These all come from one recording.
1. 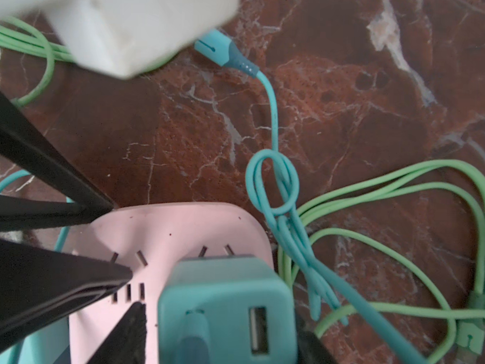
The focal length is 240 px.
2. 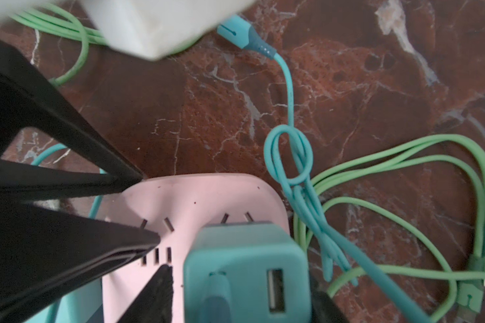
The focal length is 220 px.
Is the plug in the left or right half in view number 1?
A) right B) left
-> A) right
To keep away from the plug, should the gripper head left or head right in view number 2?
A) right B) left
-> B) left
